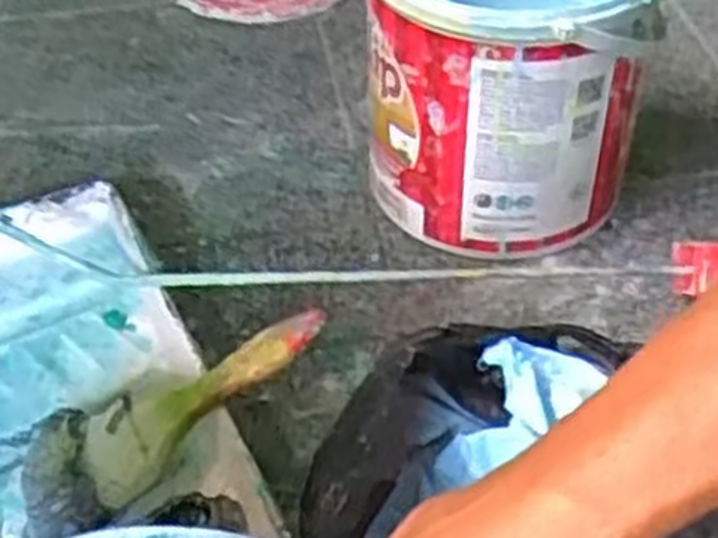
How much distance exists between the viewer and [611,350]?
1.684 ft

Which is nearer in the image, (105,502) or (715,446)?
(715,446)

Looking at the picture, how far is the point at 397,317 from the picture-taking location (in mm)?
687

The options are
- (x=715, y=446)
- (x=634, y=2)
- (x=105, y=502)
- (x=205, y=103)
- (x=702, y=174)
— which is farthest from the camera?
(x=205, y=103)

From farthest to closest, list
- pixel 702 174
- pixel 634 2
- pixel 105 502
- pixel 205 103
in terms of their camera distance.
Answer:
pixel 205 103 → pixel 702 174 → pixel 634 2 → pixel 105 502

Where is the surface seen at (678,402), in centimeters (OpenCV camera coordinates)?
(7.8, 3.2, 26.5)

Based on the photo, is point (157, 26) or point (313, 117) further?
point (157, 26)

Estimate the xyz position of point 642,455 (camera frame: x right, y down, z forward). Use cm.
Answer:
(6.8, 4.4, 26.0)

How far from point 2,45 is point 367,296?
0.434 m

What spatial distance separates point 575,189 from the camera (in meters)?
0.682

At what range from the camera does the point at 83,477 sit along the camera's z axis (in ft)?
1.771

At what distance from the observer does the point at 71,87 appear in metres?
0.876

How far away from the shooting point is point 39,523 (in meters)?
0.535

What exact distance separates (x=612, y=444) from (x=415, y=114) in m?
0.424

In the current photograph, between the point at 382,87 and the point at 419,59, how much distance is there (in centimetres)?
5.3

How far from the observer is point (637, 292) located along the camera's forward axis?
693 mm

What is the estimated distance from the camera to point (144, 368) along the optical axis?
61.2 cm

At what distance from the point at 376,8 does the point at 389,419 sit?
272 mm

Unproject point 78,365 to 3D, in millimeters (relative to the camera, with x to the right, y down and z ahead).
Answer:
(-159, 55, 618)

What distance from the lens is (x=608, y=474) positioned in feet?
0.851

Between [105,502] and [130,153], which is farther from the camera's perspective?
[130,153]

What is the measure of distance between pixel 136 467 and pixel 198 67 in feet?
1.455

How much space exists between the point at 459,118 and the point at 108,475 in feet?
0.938
